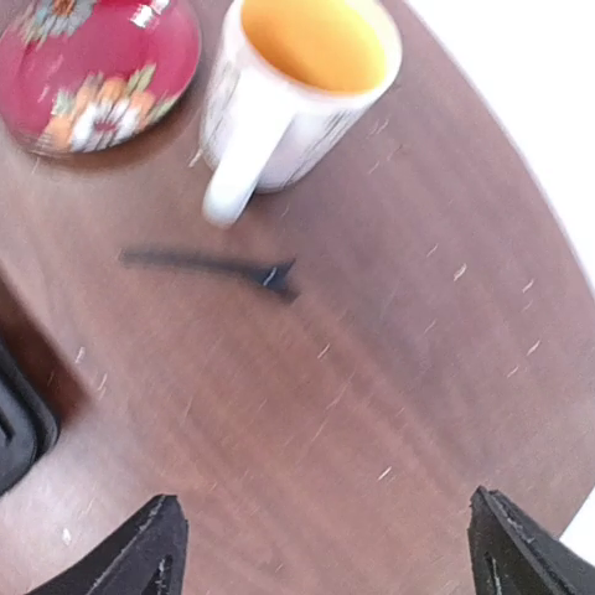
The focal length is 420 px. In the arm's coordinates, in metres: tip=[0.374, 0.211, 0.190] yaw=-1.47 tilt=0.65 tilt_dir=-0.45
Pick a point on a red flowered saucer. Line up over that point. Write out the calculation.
Red flowered saucer: at (87, 73)
Going straight down, the gripper lands at: (223, 414)
Gap right in the picture ≈ -0.109 m
Gap up in the picture ≈ 0.231 m
Picture right, in the arm's axes = (cos(yaw), sin(yaw)) = (cos(-1.47), sin(-1.47)) = (0.101, -0.995)
Picture up, in the arm's axes = (-sin(yaw), cos(yaw)) = (0.995, 0.101)
Move = gap right * picture right + gap up * picture up = -0.109 * (0.101, -0.995) + 0.231 * (0.995, 0.101) = (0.219, 0.132) m
Target = tip + move = (0.374, 0.211) + (0.219, 0.132) = (0.593, 0.343) m
Distance to move = sqrt(0.219^2 + 0.132^2) = 0.256 m
Already lined up (within 0.02 m)? 0.256 >= 0.02, so no
